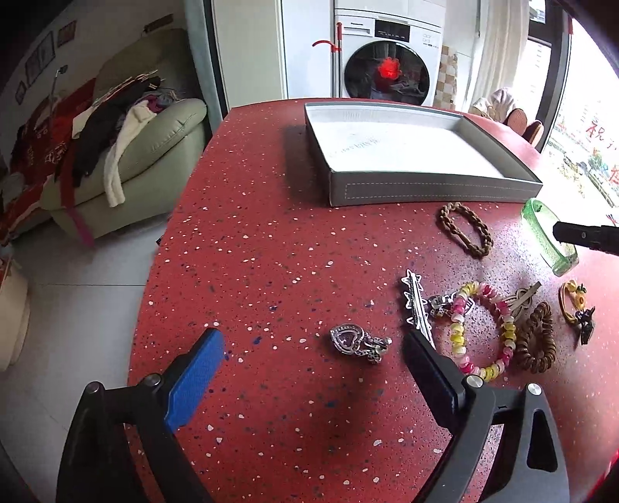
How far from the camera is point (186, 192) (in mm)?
229

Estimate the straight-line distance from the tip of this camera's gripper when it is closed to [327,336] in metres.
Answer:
0.01

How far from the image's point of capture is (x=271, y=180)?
9.10 inches

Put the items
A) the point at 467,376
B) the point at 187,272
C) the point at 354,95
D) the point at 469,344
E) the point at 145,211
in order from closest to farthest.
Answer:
the point at 467,376 → the point at 469,344 → the point at 187,272 → the point at 145,211 → the point at 354,95

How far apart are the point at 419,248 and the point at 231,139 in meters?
0.30

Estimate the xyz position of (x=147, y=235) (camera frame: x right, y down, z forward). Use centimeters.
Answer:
(-79.1, -14.0, 95.0)

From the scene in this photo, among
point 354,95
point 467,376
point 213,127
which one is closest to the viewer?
point 467,376

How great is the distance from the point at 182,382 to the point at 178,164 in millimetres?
918

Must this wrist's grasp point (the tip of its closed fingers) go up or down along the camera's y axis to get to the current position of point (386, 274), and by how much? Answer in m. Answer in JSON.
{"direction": "up", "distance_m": 0.028}

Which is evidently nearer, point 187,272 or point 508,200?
point 187,272

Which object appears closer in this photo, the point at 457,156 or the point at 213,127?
the point at 457,156

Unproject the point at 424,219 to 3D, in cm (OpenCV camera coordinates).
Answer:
(9.7, -3.8, 18.8)

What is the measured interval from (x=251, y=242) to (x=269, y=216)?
30 mm

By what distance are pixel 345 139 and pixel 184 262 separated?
23.7 cm

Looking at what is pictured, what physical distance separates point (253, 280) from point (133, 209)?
39.17 inches

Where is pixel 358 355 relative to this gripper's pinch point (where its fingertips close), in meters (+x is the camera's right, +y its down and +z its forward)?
(0.026, 0.015, -0.007)

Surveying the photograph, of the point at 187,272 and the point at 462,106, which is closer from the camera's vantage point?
the point at 187,272

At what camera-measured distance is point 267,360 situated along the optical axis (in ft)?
0.42

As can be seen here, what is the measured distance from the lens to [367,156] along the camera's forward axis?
246 mm

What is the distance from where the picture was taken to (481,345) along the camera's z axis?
121mm

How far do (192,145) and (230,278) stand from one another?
0.85 m

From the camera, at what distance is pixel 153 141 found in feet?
2.04

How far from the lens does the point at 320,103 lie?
11.47 inches

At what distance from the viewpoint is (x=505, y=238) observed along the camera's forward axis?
175 mm

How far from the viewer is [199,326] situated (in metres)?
0.14

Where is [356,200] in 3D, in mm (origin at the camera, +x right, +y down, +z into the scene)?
(37, -53, 193)

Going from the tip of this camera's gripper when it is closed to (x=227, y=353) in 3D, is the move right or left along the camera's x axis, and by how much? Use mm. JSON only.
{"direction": "left", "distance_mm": 51}
